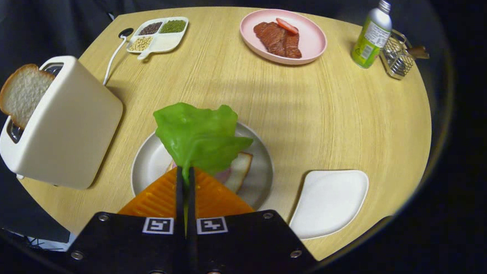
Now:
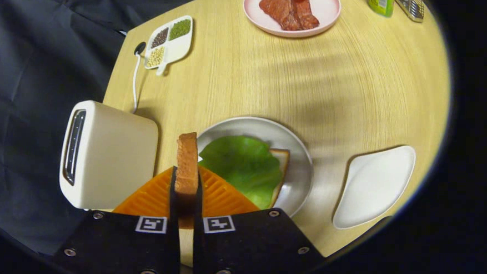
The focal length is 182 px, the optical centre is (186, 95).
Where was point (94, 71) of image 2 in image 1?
[68, 42]
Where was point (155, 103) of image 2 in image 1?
[126, 85]
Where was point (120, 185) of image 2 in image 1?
[68, 158]
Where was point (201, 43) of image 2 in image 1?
[190, 44]
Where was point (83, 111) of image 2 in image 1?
[57, 66]
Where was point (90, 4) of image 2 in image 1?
out of view
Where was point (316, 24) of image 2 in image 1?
[298, 56]
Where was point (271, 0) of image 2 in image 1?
[266, 26]
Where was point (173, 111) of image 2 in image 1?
[143, 97]
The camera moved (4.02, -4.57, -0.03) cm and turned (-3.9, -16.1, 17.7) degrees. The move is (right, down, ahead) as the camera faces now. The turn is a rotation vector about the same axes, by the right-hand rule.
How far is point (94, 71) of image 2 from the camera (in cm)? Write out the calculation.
Match in image 1: (68, 42)
Lens distortion: too large to triangulate
Depth by eye ≈ 90.0 cm
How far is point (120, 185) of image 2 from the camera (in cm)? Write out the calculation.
Match in image 1: (68, 158)
Lens distortion: too large to triangulate
Depth by eye ≈ 25.8 cm
